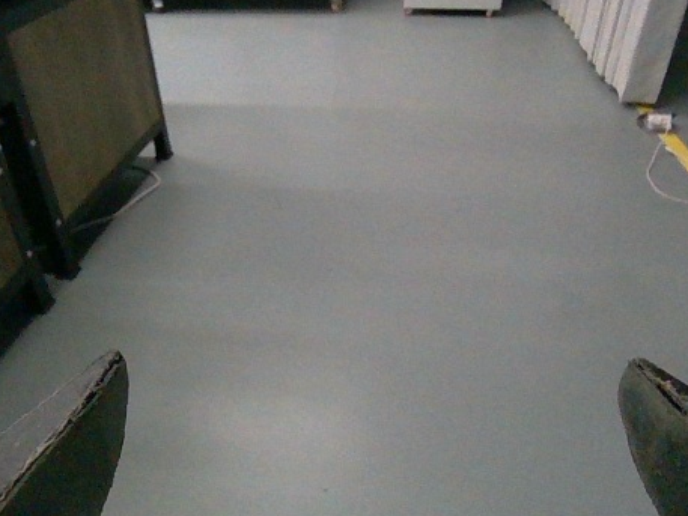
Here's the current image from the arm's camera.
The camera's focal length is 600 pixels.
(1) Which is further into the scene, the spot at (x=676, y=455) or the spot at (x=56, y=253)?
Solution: The spot at (x=56, y=253)
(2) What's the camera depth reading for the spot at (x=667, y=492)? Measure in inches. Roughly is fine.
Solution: 4 in
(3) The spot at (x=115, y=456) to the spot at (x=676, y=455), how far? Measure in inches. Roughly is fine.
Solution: 3 in
